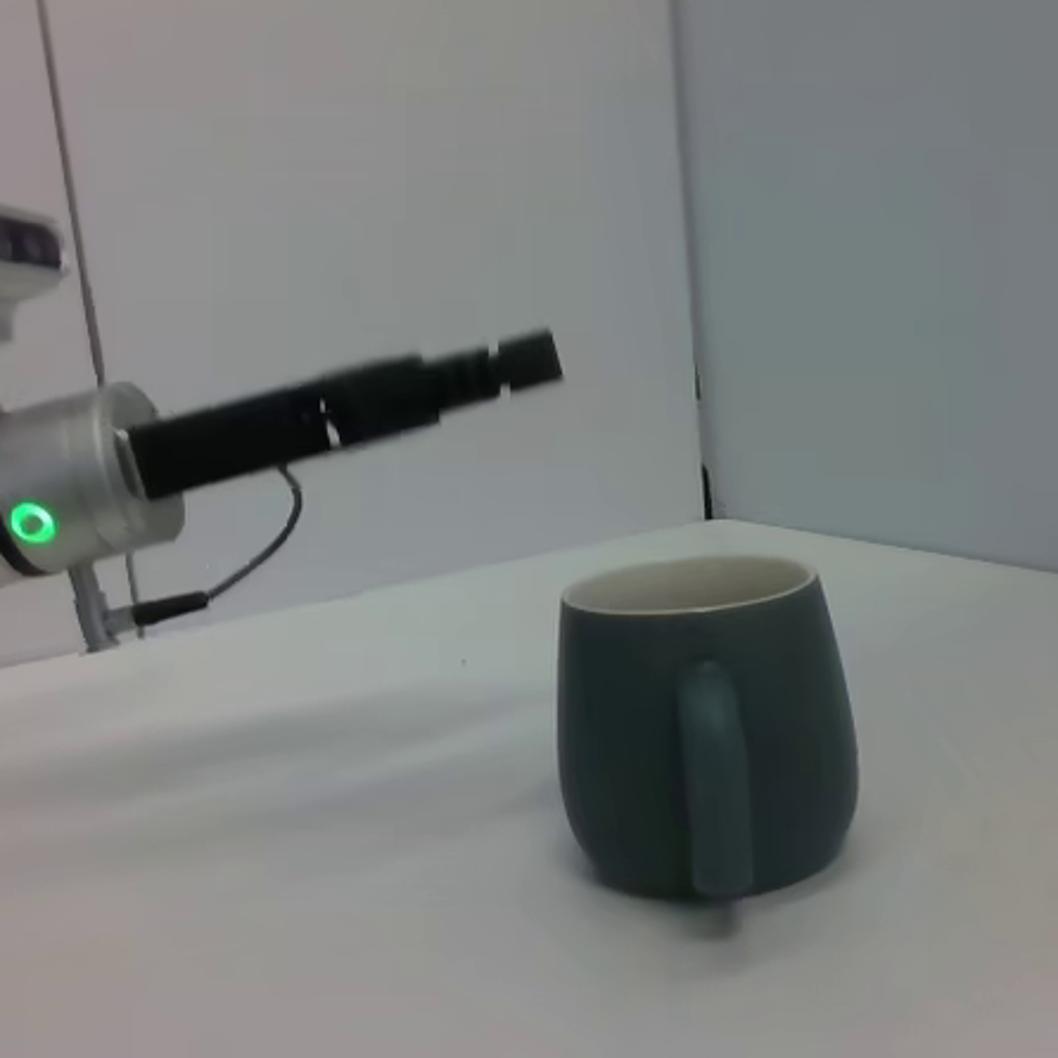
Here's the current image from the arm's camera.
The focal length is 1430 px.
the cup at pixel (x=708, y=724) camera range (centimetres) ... 41.5
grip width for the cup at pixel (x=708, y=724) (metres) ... 0.093
